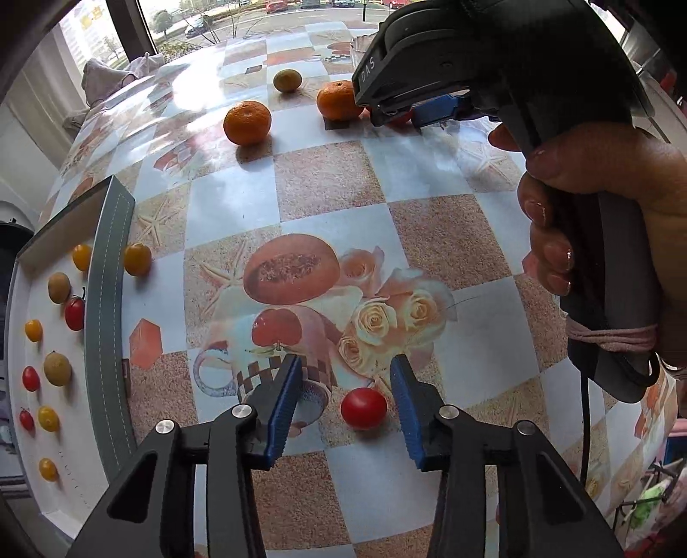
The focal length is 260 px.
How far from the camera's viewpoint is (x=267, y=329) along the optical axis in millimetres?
131

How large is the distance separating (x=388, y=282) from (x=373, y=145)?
0.108m

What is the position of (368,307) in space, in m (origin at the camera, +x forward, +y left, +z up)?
(0.135, -0.012, -0.007)

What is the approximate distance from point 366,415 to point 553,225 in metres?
0.104

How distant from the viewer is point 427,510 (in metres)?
0.100

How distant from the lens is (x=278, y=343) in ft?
0.423

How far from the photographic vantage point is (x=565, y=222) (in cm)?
6.4

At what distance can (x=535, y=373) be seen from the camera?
0.124m

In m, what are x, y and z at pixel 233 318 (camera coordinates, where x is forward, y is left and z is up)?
(0.132, 0.060, -0.014)

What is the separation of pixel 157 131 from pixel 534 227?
330mm

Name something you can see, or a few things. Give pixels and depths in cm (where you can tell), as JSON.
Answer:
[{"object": "red cherry tomato", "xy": [364, 408], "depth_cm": 10.5}, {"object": "yellow tomato", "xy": [138, 259], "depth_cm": 12.7}, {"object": "white tray", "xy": [30, 434]}]

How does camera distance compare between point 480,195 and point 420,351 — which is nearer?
point 420,351

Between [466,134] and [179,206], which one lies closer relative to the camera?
[179,206]

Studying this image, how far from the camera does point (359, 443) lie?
114mm

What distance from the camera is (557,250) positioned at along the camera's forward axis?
6.7cm

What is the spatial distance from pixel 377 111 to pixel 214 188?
0.410 feet

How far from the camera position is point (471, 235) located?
15.0cm

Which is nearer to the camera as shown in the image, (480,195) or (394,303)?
(394,303)
